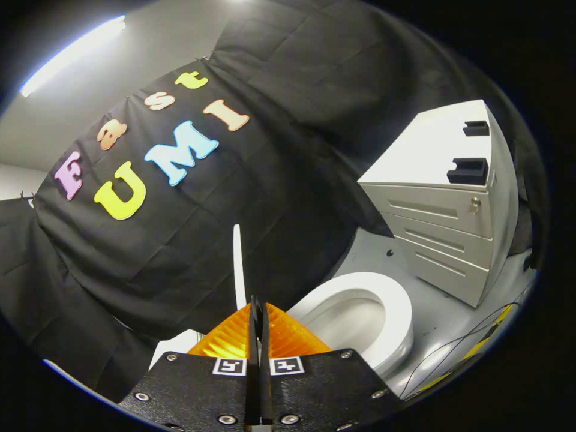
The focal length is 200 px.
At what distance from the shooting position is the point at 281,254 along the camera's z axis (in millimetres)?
1168

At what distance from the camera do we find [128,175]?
83.1 centimetres

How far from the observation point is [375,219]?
1.369 metres

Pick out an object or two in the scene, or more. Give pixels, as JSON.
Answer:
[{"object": "ceiling light", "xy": [74, 54]}, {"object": "open toilet seat", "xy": [395, 324]}, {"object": "upright toilet lid", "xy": [237, 264]}]

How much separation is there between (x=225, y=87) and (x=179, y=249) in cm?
130.3

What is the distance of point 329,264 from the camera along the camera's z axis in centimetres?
134.2

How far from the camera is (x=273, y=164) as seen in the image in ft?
3.867

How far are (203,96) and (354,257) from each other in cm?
168.4

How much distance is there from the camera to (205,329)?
938mm

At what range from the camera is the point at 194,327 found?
91.2 centimetres

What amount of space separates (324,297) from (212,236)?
749 mm

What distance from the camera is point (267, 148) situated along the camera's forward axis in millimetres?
1172

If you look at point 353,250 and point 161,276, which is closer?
point 161,276

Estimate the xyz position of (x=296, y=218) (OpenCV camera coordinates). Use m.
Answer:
(0.051, 0.019, 1.222)

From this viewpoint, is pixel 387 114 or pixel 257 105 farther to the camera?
pixel 257 105

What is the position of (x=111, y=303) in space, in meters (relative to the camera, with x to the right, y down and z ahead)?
(-1.025, 0.598, 0.690)

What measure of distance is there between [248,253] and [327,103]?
3.615 ft

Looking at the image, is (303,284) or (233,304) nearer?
(233,304)
